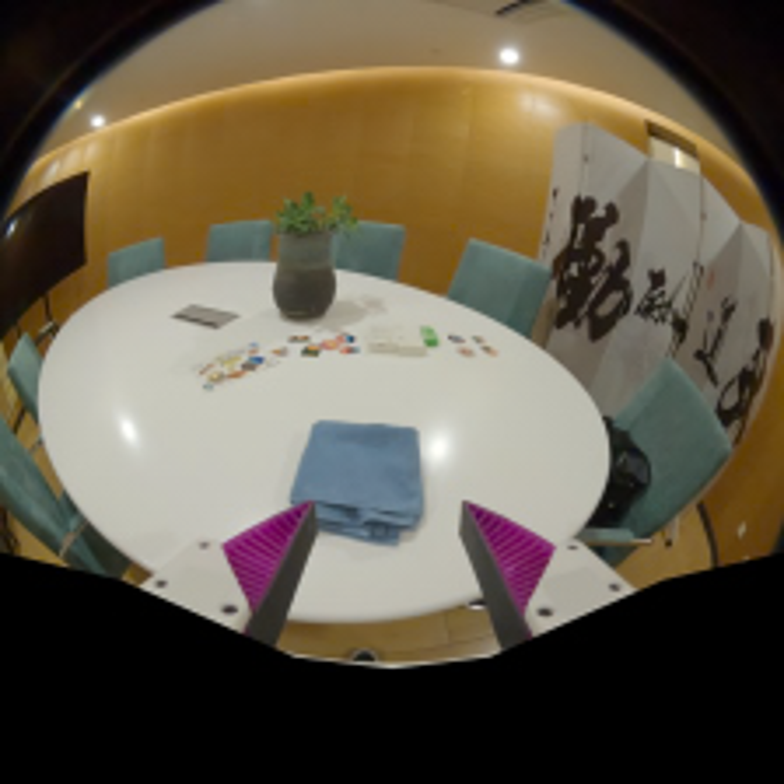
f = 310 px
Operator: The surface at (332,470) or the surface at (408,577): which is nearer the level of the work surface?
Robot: surface at (408,577)
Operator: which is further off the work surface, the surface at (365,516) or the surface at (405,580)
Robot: surface at (365,516)
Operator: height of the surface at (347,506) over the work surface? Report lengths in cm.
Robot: 2.7
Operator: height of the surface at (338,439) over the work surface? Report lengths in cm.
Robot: 4.2
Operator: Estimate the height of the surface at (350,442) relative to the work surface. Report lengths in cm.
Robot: 4.3
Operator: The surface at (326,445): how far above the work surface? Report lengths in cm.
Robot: 3.9
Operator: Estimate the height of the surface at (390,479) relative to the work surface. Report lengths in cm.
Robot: 3.4
